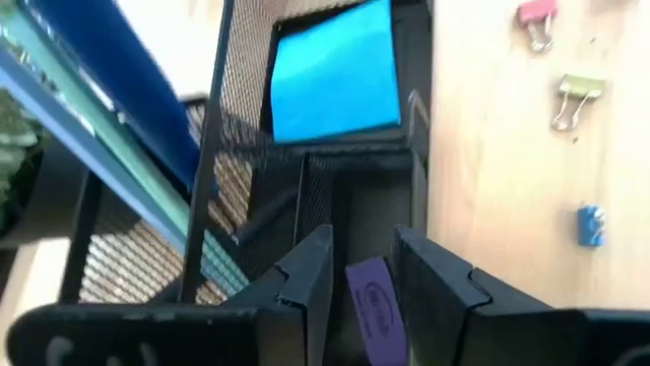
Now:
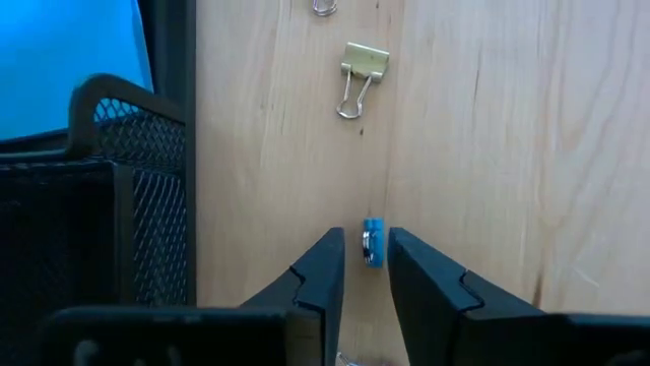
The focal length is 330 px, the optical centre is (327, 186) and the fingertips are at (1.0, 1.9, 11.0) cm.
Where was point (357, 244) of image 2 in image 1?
[572, 228]
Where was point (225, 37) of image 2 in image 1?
[455, 69]
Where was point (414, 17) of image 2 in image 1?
[631, 49]
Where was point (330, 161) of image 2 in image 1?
[545, 162]
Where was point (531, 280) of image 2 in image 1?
out of view
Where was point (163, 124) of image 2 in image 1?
[420, 129]
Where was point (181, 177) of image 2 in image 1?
[423, 169]
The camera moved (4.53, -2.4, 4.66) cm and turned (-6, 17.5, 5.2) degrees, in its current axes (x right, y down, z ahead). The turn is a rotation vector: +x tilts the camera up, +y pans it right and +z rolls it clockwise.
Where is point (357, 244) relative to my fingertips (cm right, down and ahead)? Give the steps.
Same point in image 1: (572, 228)
Lens distortion: small
With the camera's turn undone = (572, 228) rotated by (6, -17.5, -5.2) degrees = (441, 175)
Disparity in x = 441 - 357 = 84 px
Pixels from centre = 441 - 327 = 114 px
Depth = (focal length × move right - pixels from centre × move ahead) / disparity = (330 × 4.53 - 114 × 4.66) / 84 = (1494.9 - 531.24) / 84 = 963.66 / 84 = 11.5 cm
Right of the camera = (x - centre x) × depth / focal length = (357 - 327) × 11.5 / 330 = 1.0 cm
Down from the camera = (y - centre y) × depth / focal length = (244 - 186) × 11.5 / 330 = 2.0 cm
Offset = (right, down, depth) - fingertips = (1.0, 2.0, 11.5) - (1.0, 1.9, 11.0) = (0.0, 0.1, 0.5) cm
Between the fingers? yes
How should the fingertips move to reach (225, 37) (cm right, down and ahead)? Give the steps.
Same point in image 1: (455, 69)
Lens distortion: small
With the camera's turn undone = (455, 69) rotated by (6, -17.5, -5.2) degrees = (339, 31)
Disparity in x = 339 - 225 = 114 px
Pixels from centre = 339 - 327 = 12 px
Depth = (focal length × move right - pixels from centre × move ahead) / disparity = (330 × 4.53 - 12 × 4.66) / 114 = (1494.9 - 55.92) / 114 = 1438.98 / 114 = 12.6 cm
Right of the camera = (x - centre x) × depth / focal length = (225 - 327) × 12.6 / 330 = -3.9 cm
Down from the camera = (y - centre y) × depth / focal length = (37 - 186) × 12.6 / 330 = -5.7 cm
Offset = (right, down, depth) - fingertips = (-3.9, -5.7, 12.6) - (1.0, 1.9, 11.0) = (-4.9, -7.6, 1.6) cm
Between the fingers? no
